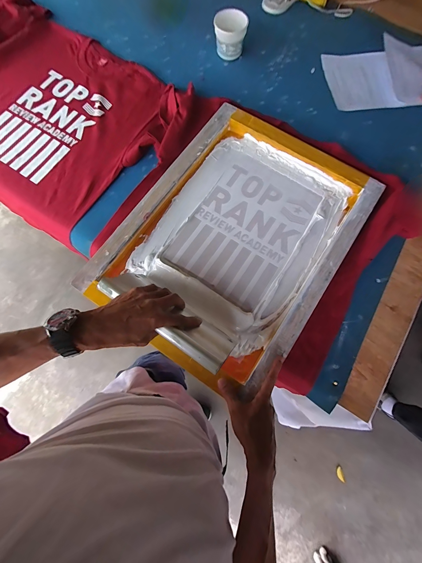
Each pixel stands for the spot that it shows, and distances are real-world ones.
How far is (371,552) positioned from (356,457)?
417 millimetres

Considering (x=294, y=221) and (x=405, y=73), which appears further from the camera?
(x=405, y=73)

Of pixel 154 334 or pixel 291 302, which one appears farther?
pixel 291 302

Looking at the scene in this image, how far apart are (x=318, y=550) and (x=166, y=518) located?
5.000ft

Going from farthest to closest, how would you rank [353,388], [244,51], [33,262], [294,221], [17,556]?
1. [33,262]
2. [244,51]
3. [294,221]
4. [353,388]
5. [17,556]

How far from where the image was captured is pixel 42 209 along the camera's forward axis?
63.8cm

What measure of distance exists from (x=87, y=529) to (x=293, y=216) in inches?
24.47

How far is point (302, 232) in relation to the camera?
60.3 centimetres

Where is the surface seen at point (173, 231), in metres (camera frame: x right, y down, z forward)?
(-0.091, -0.120, 0.607)

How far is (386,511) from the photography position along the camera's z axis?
1.22m

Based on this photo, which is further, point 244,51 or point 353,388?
point 244,51

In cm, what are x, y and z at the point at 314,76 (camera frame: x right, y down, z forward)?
(30.3, -60.4, 74.3)

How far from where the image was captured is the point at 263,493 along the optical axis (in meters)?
0.37

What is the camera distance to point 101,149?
2.209 feet

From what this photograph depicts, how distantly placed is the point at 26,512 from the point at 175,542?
134 millimetres

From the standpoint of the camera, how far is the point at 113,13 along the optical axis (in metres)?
0.82

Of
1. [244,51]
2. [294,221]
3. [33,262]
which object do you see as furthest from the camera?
[33,262]

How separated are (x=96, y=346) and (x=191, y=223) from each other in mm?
361

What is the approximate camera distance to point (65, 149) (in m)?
0.68

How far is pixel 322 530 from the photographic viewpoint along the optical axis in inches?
48.05

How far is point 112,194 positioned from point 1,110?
0.43m

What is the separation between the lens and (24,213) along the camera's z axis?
0.67 meters

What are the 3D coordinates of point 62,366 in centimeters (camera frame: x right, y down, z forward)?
(-80.4, 46.1, 136.9)
